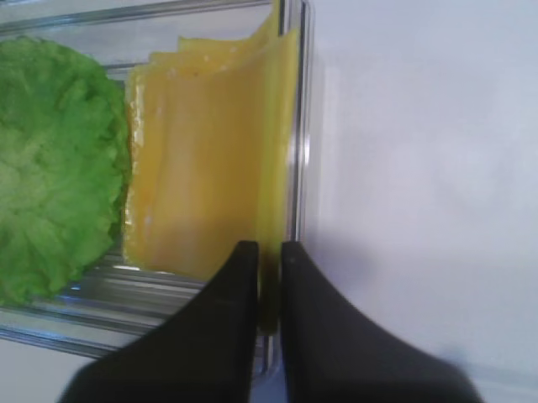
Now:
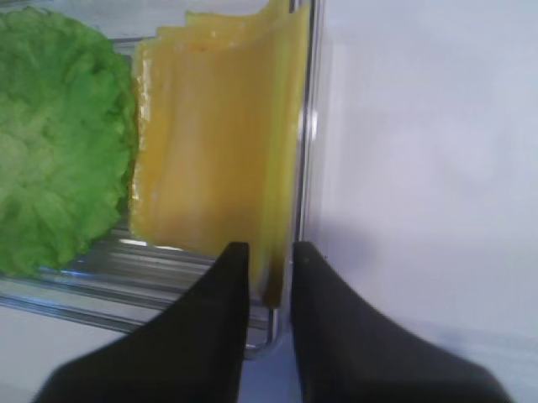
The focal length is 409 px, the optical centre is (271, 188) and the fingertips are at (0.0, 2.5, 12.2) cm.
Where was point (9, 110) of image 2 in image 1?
[2, 137]
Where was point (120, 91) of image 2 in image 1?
[113, 117]
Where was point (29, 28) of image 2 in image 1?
[23, 56]
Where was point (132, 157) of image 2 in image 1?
[125, 181]
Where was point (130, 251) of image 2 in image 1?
[123, 277]
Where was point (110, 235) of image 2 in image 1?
[103, 261]
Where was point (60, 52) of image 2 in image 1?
[53, 79]
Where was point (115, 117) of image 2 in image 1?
[108, 143]
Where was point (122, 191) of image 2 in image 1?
[115, 215]
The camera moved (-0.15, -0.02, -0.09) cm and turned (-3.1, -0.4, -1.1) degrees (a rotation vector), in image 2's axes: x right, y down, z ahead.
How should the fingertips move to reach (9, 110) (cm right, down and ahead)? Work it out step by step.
Match in image 1: (2, 137)
Lens distortion: small
Without the rotation = (2, 137) rotated by (3.1, 0.4, 1.1) degrees = (5, 109)
Shift in x = 5 − 9 = -4 px, too small to triangulate
Depth by eye ≈ 19.6 cm
Right of the camera ≈ -12.4 cm
Down from the camera ≈ -3.7 cm
Offset = (right, down, depth) − fingertips = (-12.4, -3.7, 19.6) − (0.0, 2.5, 12.2) = (-12.4, -6.2, 7.4) cm
If I closed now, would that point be between the fingertips? no
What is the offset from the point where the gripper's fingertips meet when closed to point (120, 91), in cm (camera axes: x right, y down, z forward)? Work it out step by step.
Match in image 1: (113, 117)
Lens distortion: small
Without the rotation = (113, 117) rotated by (3.1, 0.4, 1.1) degrees = (116, 91)
Shift in x = 116 − 120 = -4 px, too small to triangulate
Depth by eye ≈ 18.4 cm
Right of the camera = (x − centre x) × depth / focal length = (120 − 271) × 18.4 / 409 = -6.8 cm
Down from the camera = (y − centre y) × depth / focal length = (91 − 188) × 18.4 / 409 = -4.4 cm
Offset = (right, down, depth) − fingertips = (-6.8, -4.4, 18.4) − (0.0, 2.5, 12.2) = (-6.8, -6.9, 6.2) cm
If I closed now, would that point be between the fingertips? no
